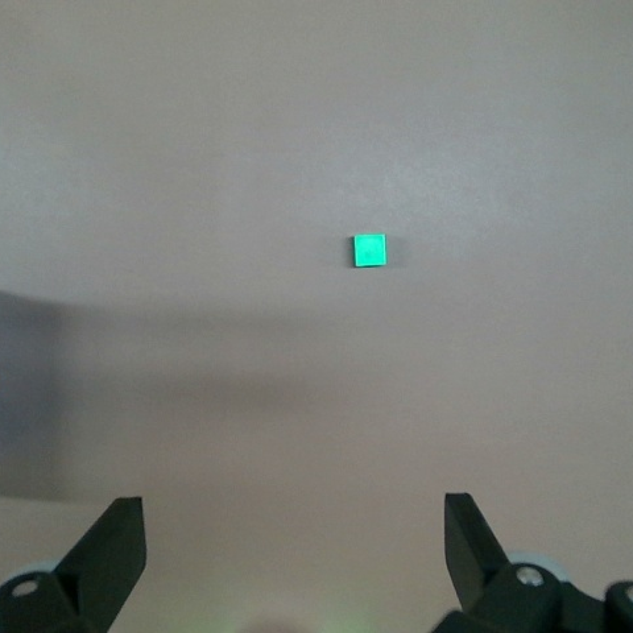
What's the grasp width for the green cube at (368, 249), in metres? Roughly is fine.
0.04 metres
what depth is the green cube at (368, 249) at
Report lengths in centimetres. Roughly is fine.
59 centimetres
